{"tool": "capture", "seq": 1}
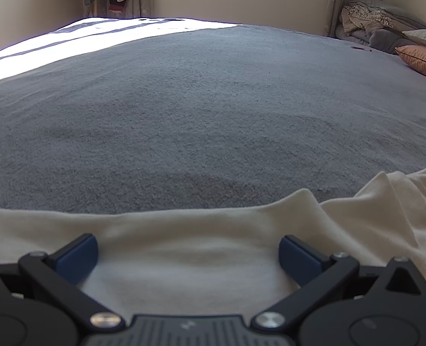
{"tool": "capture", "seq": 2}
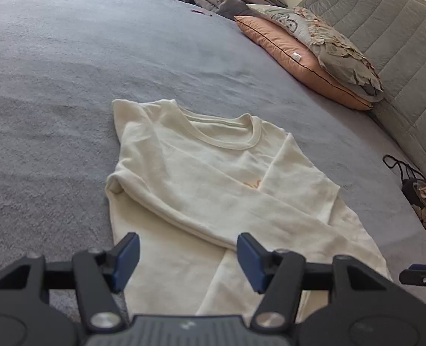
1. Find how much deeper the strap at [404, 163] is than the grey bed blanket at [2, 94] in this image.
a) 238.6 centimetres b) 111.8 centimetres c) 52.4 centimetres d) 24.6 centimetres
c
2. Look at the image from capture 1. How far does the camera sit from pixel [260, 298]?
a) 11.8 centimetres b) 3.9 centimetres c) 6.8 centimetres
a
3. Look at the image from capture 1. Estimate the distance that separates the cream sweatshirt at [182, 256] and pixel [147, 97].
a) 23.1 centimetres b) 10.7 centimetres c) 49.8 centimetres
a
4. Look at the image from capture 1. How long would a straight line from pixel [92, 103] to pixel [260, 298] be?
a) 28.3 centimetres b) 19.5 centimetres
a
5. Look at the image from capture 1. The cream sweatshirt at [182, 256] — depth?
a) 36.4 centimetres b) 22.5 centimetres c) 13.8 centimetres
c
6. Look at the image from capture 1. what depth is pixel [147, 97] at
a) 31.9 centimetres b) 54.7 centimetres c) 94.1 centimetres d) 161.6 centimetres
a
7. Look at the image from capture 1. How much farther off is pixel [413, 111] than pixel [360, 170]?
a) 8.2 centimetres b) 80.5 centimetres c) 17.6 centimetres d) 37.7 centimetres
c
